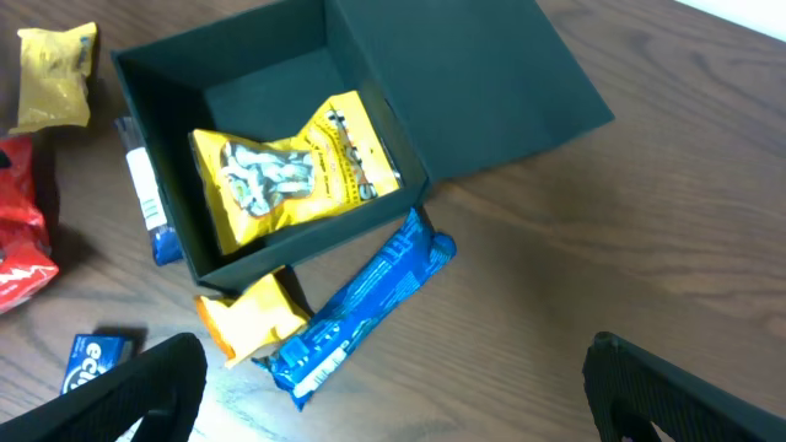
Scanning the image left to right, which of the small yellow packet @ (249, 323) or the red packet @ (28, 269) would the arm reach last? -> The small yellow packet.
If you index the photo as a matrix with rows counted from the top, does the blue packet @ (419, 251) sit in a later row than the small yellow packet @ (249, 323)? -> No.
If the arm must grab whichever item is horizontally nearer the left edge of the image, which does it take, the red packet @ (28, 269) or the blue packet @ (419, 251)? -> The red packet.
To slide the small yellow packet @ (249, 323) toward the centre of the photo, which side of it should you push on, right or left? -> Left.
